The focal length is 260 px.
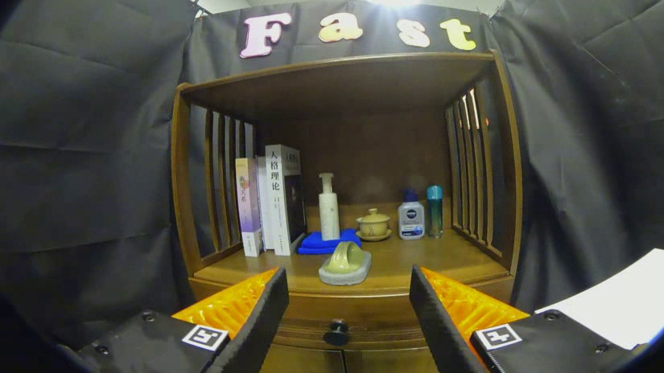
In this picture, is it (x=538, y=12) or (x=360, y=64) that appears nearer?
(x=360, y=64)

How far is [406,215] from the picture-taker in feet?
1.911

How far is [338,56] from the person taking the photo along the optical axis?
121.1 centimetres

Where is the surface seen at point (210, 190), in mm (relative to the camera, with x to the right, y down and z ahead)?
(-241, 12, 484)

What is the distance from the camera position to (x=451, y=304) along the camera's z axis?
0.101 meters

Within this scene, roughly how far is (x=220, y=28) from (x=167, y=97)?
0.652m

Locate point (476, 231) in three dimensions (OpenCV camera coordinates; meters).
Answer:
(0.290, 0.110, 0.471)

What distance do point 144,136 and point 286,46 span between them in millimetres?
891

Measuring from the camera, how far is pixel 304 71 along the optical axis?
36.2 centimetres

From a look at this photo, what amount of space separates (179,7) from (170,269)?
153.5 centimetres

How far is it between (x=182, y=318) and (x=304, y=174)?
24.78 inches

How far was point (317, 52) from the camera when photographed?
3.975 ft

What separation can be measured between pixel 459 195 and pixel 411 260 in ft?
0.830

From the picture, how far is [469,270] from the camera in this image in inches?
14.08

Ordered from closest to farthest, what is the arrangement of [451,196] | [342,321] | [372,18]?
[342,321] < [451,196] < [372,18]

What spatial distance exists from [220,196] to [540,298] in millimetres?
1252

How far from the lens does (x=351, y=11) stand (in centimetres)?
125.4

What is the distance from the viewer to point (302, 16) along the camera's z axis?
4.052ft

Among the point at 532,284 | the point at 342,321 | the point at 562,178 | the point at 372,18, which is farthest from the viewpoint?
the point at 372,18

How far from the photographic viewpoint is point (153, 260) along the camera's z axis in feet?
2.603

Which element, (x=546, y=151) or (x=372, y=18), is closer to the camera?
(x=546, y=151)

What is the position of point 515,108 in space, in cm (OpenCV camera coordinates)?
(91.9, -43.9, 103.6)

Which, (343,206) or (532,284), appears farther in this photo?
(532,284)
